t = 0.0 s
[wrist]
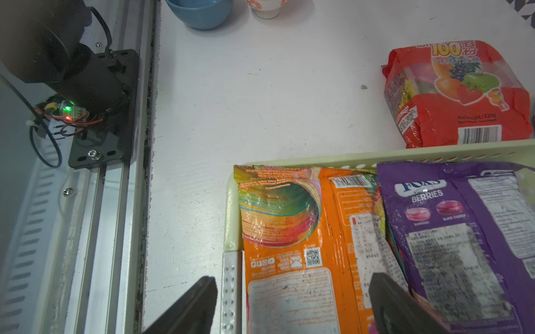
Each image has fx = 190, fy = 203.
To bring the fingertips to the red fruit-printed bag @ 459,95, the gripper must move 8.2 inches right, 2.6 inches up and 6.8 inches forward.
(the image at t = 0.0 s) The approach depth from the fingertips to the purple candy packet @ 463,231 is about 1.8 inches.
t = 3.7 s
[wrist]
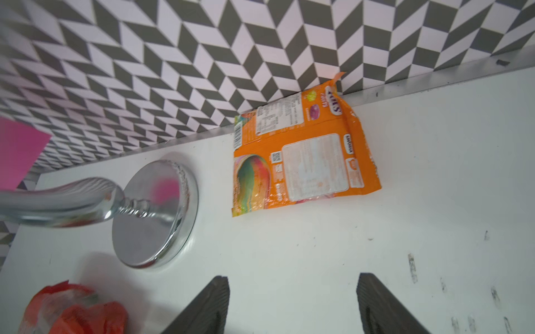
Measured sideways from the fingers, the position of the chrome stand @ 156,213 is 6.9 inches left.
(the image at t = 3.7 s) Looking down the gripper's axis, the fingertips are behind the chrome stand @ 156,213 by 5.9 inches.
